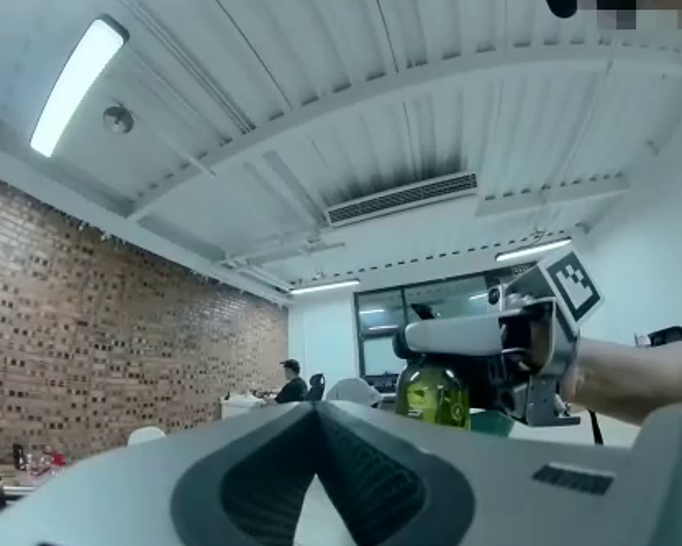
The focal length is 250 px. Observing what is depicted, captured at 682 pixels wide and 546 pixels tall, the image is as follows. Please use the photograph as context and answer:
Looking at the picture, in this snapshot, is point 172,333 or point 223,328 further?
point 223,328

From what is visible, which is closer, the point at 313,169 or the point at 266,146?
the point at 266,146

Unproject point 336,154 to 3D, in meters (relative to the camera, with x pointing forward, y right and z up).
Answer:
(2.594, -0.032, 1.310)

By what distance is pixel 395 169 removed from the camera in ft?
9.396

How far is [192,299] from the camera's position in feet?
12.073

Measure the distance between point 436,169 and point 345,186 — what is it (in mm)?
1170

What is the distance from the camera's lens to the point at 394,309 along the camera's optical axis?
5606mm

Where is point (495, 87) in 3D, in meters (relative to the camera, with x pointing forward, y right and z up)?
(1.862, 1.505, 1.766)

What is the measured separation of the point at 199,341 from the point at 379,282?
3914 mm

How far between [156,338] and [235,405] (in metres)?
1.870

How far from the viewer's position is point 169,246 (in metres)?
3.339

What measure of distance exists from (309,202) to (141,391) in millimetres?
3451

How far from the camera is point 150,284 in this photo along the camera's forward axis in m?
2.941

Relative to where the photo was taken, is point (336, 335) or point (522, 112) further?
point (336, 335)

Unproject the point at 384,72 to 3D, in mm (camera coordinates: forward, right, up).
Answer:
(1746, 388, 1670)

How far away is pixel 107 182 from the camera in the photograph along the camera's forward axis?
2.282m

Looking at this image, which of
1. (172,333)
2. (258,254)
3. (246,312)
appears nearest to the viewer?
(172,333)

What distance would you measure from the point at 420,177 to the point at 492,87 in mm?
1344

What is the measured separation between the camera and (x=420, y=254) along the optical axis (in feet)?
16.942

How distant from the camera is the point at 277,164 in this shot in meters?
2.594

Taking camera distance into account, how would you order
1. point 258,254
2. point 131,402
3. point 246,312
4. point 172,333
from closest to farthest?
point 131,402 → point 172,333 → point 258,254 → point 246,312

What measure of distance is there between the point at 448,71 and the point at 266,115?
159.5cm

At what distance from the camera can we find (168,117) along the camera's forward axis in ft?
5.899
